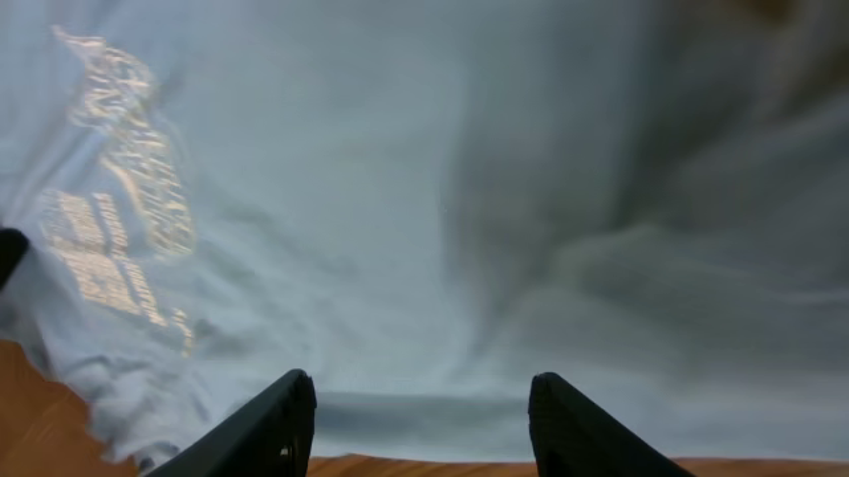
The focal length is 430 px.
Operator: In this image, how far are the gripper's fingertips from the T-shirt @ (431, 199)? A rough figure will do. Write numbers in words.
Robot: Three inches.
